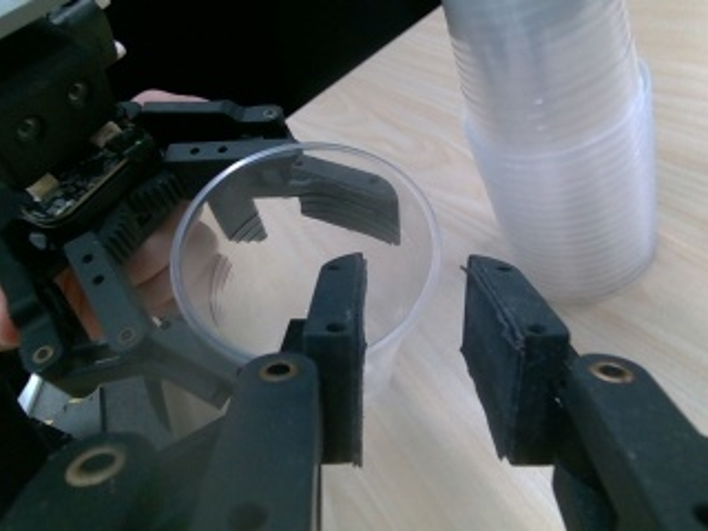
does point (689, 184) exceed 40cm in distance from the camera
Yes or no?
no
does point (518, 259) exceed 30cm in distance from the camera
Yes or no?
no
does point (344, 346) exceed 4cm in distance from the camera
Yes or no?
yes
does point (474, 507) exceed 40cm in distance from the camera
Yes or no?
no
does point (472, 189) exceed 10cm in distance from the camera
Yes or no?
yes
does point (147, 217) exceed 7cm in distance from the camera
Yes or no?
yes
